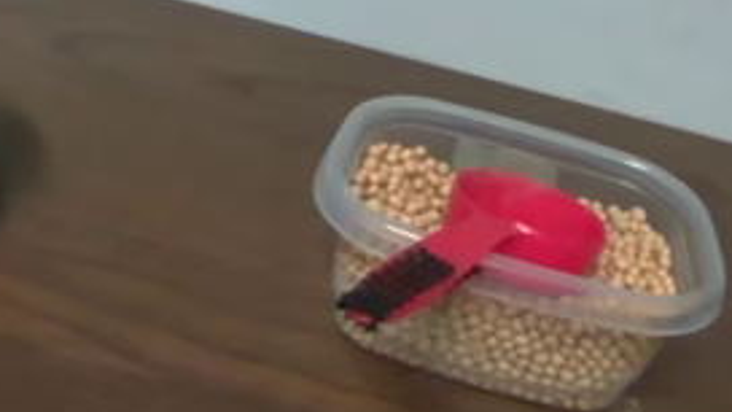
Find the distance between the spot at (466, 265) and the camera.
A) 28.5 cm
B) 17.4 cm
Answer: A
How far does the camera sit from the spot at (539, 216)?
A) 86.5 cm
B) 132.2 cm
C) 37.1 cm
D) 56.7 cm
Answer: C
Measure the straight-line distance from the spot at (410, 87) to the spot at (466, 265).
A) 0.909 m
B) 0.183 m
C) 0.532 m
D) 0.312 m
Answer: D
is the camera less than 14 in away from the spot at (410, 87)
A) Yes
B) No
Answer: B
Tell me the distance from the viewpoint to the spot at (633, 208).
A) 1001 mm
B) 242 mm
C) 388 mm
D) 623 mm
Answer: C
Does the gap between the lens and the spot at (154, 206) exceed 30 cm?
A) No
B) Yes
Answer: B
